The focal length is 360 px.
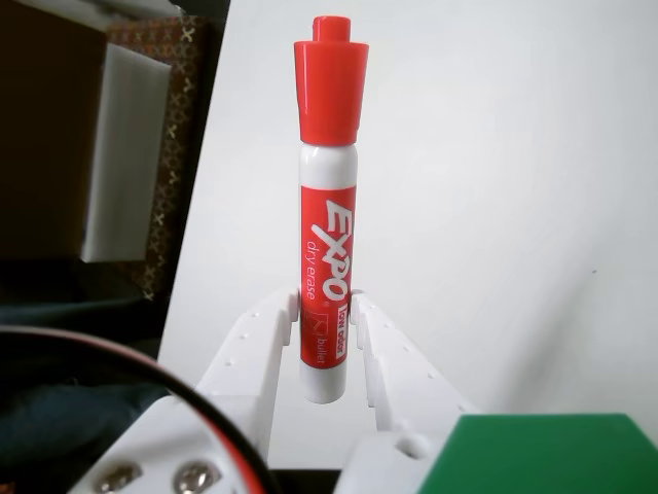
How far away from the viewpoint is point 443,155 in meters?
0.26

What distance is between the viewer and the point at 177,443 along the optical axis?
2.70 inches

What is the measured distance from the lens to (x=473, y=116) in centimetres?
24.4

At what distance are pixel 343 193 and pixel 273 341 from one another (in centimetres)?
5.3

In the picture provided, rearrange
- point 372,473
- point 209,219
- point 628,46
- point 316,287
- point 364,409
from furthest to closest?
point 209,219, point 364,409, point 628,46, point 316,287, point 372,473

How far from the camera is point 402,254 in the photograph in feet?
0.90

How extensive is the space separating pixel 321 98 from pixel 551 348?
0.20m

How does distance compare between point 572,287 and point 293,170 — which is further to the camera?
point 293,170

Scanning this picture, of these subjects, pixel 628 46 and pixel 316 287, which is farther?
pixel 628 46

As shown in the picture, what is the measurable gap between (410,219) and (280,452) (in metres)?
0.26

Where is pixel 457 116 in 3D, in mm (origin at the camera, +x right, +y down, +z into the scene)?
(91, -94, 250)

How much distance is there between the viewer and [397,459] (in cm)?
6.6

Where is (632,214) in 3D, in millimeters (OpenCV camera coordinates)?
(166, -20, 193)

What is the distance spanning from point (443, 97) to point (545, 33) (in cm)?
6.8

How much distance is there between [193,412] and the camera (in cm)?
7.6

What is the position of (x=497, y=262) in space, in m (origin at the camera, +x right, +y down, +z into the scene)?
(0.111, 0.007, 0.235)

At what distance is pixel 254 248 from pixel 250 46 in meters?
0.21

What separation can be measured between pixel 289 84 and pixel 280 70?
2.1cm

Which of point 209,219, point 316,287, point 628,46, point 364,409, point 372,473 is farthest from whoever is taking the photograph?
point 209,219

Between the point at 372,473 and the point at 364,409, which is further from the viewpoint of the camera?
the point at 364,409

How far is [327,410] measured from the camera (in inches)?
12.51

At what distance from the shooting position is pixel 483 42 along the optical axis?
0.791 feet

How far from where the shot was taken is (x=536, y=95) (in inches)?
8.78
